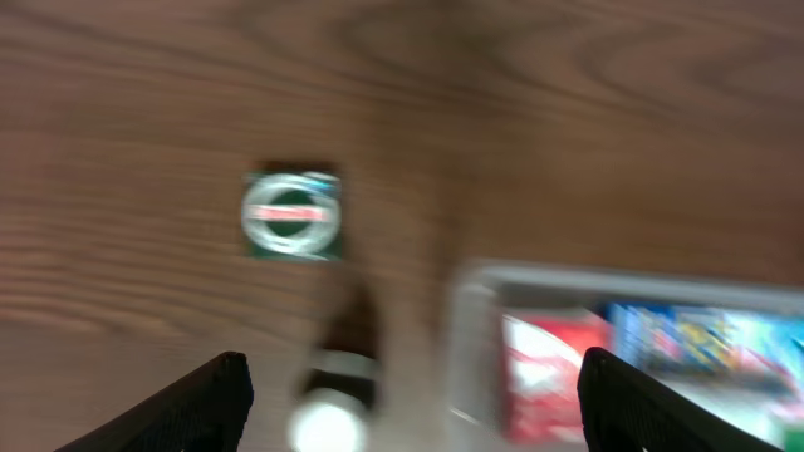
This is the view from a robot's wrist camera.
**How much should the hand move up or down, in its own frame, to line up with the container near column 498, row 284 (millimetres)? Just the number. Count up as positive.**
-108

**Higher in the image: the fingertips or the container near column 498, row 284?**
the container near column 498, row 284

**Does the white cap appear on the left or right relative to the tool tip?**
left

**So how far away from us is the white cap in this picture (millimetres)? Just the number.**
194

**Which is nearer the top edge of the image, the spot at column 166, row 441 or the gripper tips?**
the gripper tips

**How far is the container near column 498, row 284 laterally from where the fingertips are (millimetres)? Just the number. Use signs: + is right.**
72

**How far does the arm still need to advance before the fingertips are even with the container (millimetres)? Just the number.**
196

